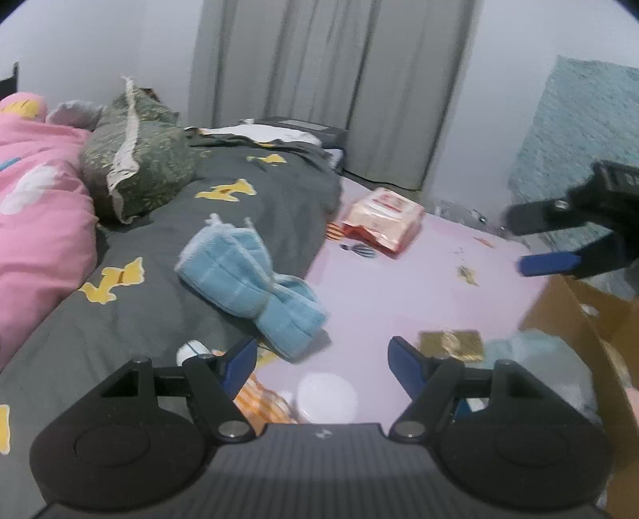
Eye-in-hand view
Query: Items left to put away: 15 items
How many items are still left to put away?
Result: 15 items
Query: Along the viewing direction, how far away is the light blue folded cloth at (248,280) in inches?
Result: Roughly 10.5 inches from the viewpoint.
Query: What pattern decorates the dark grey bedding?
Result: It has yellow animal shapes printed on it.
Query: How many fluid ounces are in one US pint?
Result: 16 fluid ounces
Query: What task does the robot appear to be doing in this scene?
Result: Tidying items on a bed
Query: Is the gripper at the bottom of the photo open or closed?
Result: Open
